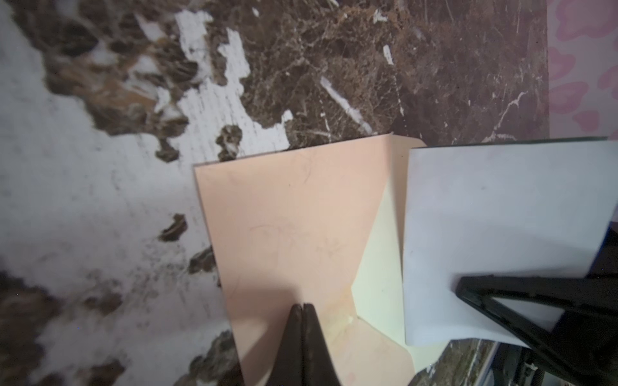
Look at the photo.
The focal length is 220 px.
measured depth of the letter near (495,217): 117 millimetres.
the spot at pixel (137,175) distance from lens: 66 millimetres.
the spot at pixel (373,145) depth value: 125 millimetres.
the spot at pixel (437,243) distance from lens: 135 millimetres.
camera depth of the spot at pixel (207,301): 78 millimetres.
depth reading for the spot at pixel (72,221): 58 millimetres.
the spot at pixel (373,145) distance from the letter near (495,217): 74 millimetres.
